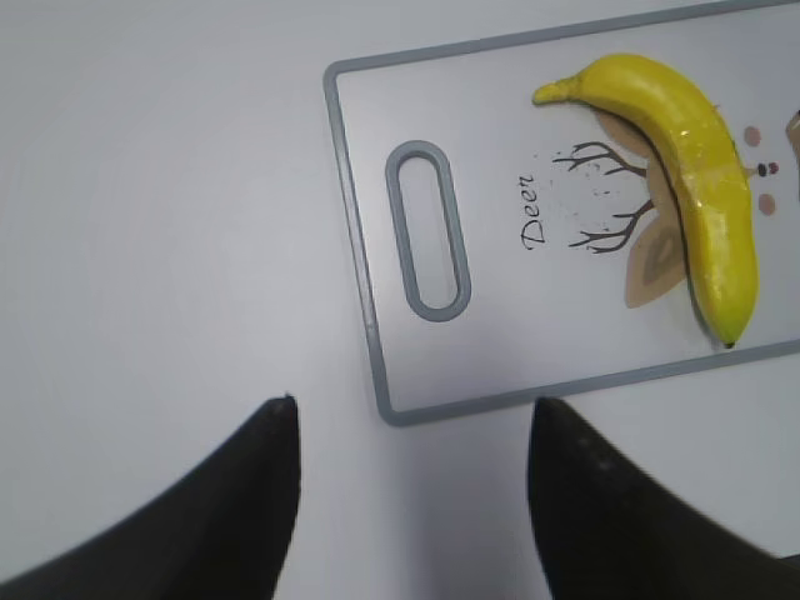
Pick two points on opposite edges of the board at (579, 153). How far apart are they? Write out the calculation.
True size ≈ 22.3 cm
Endpoints: (559, 27), (616, 385)
Size in the image = √((616 − 559)² + (385 − 27)²) = 363 px
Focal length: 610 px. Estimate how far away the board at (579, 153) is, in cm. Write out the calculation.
Depth = focal length × true size ÷ size in the image = 610 × 22.3 ÷ 363 = 37.5 cm
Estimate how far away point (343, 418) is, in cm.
37.5
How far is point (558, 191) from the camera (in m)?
0.380
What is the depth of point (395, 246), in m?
0.379
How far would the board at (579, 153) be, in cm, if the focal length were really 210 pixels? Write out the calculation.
Depth = focal length × true size ÷ size in the image = 210 × 22.3 ÷ 363 = 12.9 cm
